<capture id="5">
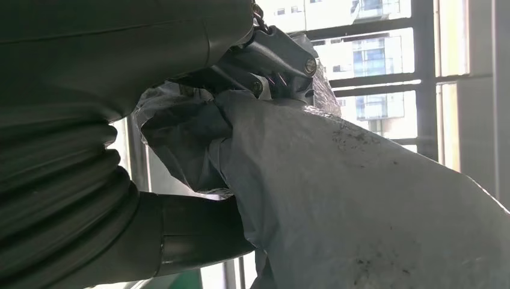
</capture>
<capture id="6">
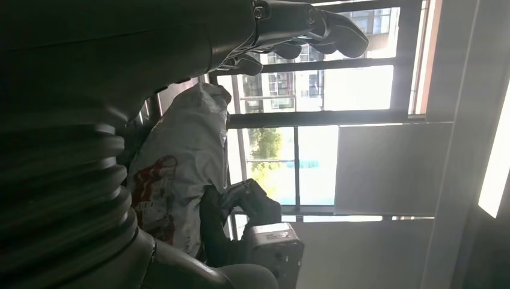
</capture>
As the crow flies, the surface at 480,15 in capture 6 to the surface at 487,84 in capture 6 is 59 centimeters.
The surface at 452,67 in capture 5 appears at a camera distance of 230 centimeters.
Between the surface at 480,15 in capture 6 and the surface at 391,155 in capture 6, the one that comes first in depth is the surface at 480,15 in capture 6.
